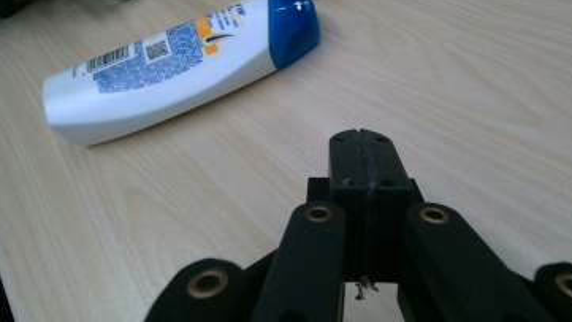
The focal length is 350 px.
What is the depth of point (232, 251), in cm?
16.2
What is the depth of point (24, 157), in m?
0.219
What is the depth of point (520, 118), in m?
0.178
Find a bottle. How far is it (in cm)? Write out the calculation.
Pixel: (165, 73)
Opposite edges: (47, 121), (316, 14)
Span in the image = sqrt((316 - 47)^2 + (121 - 14)^2) = 289 px
Real span ≈ 16.6 cm
Distance from the camera = focal length * real span / span in the image = 350 * 16.6 / 289 = 20.1 cm
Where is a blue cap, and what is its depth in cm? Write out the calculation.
Pixel: (293, 19)
Opposite edges: (270, 25), (318, 24)
Span in the image = sqrt((318 - 270)^2 + (25 - 24)^2) = 48 px
Real span ≈ 3.1 cm
Distance from the camera = focal length * real span / span in the image = 350 * 3.1 / 48 = 22.6 cm
